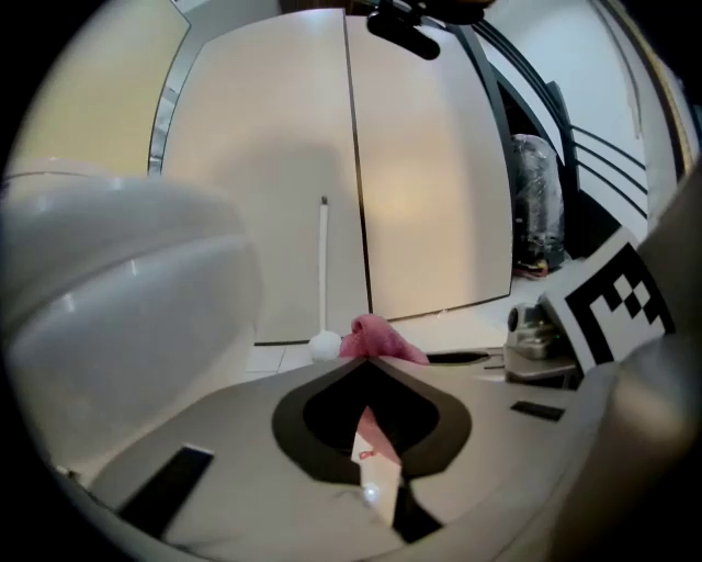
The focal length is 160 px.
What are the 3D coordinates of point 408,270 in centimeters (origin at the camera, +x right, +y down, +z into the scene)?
(16.3, -3.3, 51.8)

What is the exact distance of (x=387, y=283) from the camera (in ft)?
1.717

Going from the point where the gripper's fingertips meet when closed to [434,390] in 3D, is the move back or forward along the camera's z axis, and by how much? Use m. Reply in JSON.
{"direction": "back", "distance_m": 0.049}

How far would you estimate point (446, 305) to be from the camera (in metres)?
0.563

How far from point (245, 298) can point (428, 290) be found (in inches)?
24.43

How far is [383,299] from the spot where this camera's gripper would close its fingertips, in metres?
0.432

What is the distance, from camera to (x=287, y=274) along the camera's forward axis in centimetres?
49.0

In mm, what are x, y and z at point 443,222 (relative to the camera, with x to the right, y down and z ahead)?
(278, -190, 486)

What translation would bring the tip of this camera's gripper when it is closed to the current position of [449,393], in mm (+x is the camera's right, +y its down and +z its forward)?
(31, -5, -52)

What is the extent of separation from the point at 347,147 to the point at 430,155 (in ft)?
0.856

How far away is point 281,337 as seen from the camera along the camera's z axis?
21.30 inches

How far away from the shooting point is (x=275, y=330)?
0.532 metres

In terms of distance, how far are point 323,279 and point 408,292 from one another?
11.08 inches

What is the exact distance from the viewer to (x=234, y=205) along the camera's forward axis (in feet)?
1.371

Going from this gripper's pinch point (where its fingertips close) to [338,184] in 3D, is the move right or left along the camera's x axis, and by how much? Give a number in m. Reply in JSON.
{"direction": "left", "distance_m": 0.064}

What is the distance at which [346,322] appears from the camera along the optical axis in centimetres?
54.9

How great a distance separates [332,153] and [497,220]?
625 mm

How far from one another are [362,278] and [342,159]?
36.1 centimetres

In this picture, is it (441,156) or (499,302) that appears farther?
(499,302)

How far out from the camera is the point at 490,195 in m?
0.472

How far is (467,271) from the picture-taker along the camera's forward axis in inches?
21.24

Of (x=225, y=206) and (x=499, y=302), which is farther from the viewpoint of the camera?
(x=499, y=302)

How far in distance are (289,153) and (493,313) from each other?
87.8 centimetres

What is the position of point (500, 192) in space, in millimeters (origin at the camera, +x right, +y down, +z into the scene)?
(546, -338, 471)
